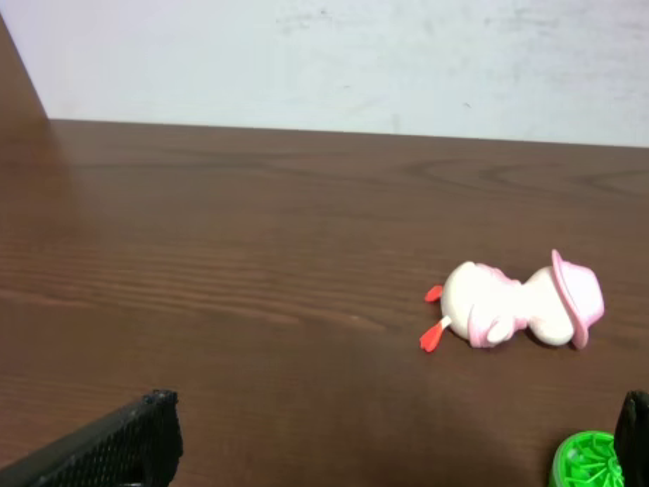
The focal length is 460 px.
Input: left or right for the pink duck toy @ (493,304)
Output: Right
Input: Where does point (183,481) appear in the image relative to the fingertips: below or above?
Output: Below
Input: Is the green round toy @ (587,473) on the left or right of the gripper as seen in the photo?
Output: Right
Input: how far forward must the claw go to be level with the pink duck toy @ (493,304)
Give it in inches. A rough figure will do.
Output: 7 in
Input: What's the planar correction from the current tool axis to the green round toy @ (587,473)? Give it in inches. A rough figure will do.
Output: 4 in to the right, 5 in down
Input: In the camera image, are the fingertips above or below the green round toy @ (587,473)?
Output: Above
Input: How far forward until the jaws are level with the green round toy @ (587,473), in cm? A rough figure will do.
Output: 8 cm
